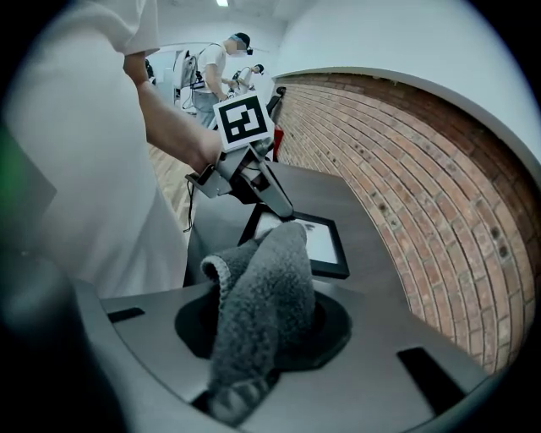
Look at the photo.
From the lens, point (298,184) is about 23.2in away.
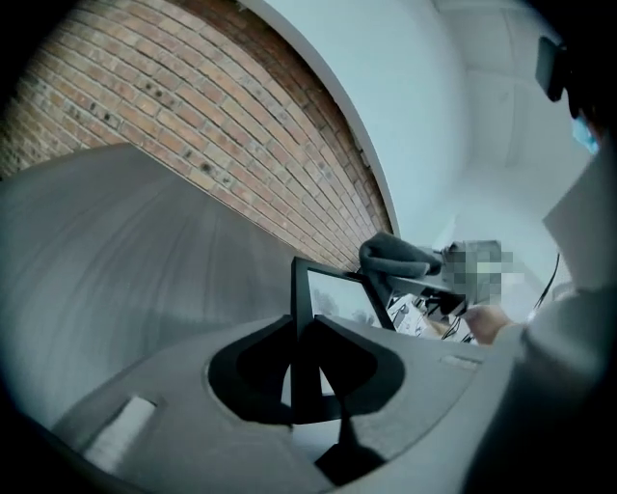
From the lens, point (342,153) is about 27.4in away.
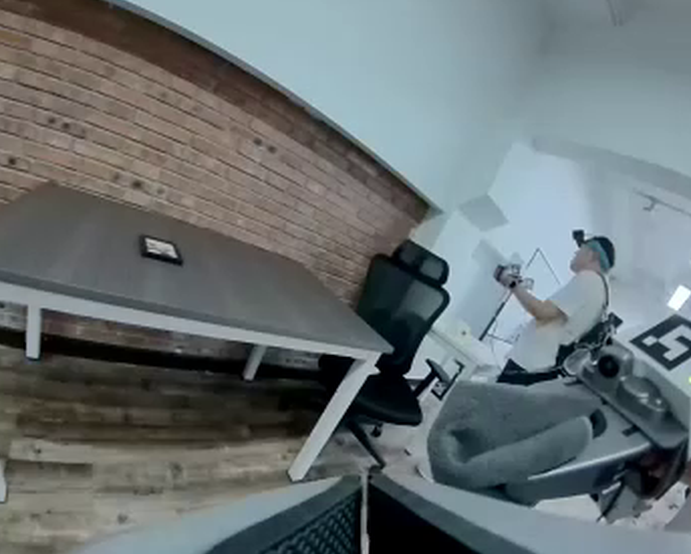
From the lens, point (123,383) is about 48.9in away.
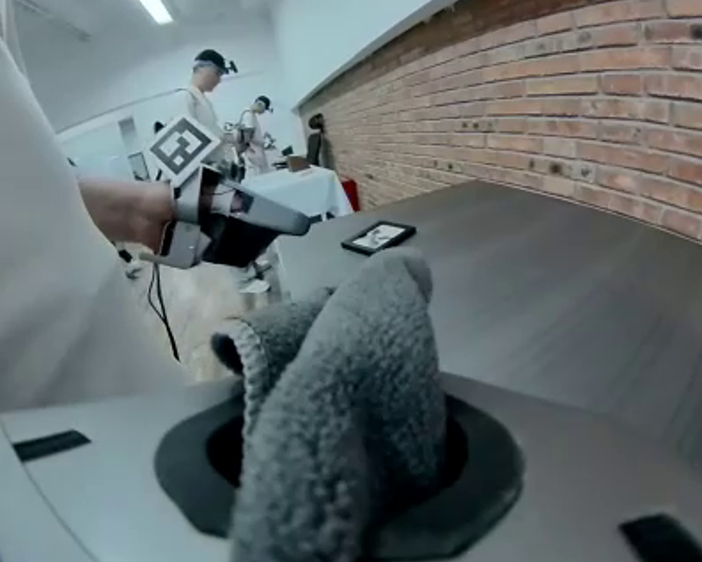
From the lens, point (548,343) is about 12.3in away.
